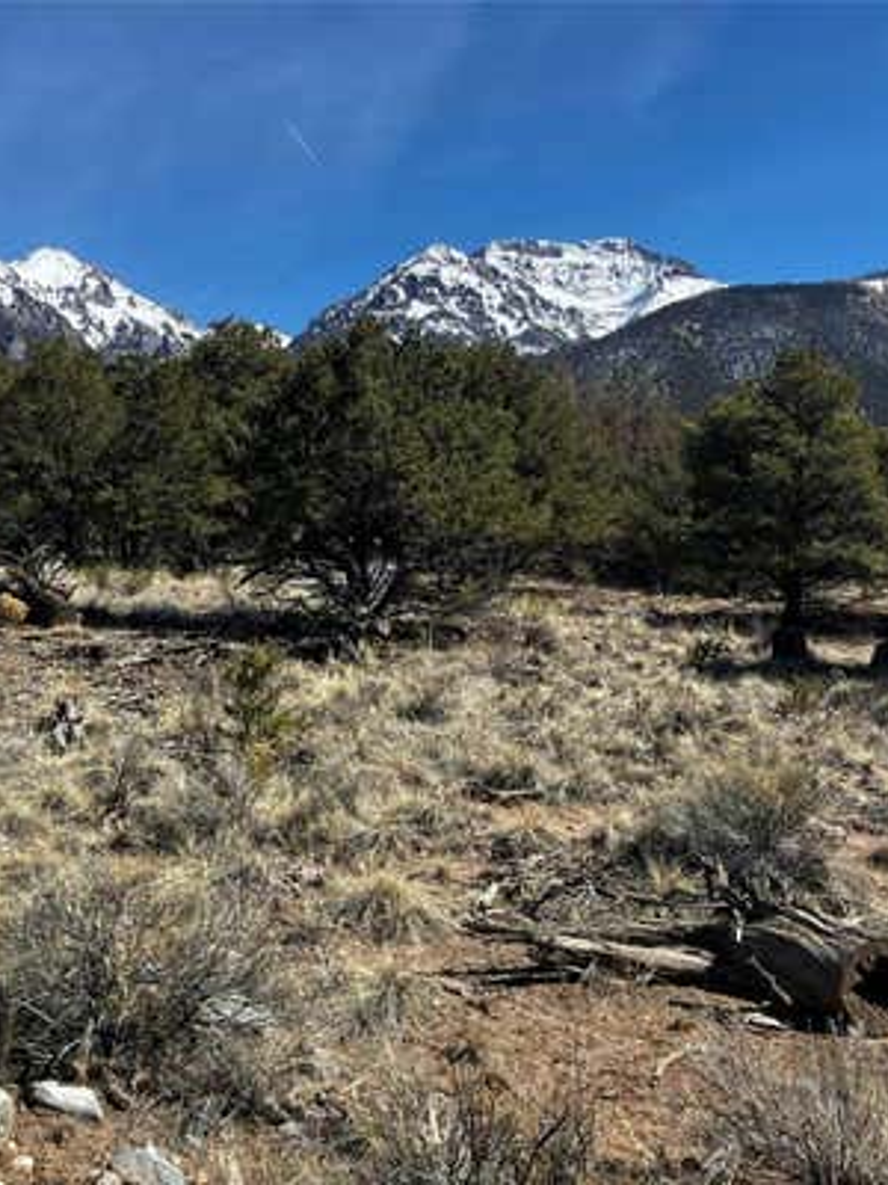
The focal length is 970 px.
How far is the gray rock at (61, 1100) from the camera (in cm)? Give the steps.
Edges: (27, 1091), (103, 1106)
True size ≈ 25.0 cm
Size in pixels = √((103 - 27)² + (1106 - 1091)²) = 77 px
Distance = focal length × true size / size in pixels = 970 × 25.0 / 77 = 314.9 cm
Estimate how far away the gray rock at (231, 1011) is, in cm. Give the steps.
Edges: (200, 1008), (272, 1016)
True size ≈ 26.5 cm
Size in pixels = √((272 - 200)² + (1016 - 1008)²) = 72 px
Distance = focal length × true size / size in pixels = 970 × 26.5 / 72 = 357.0 cm
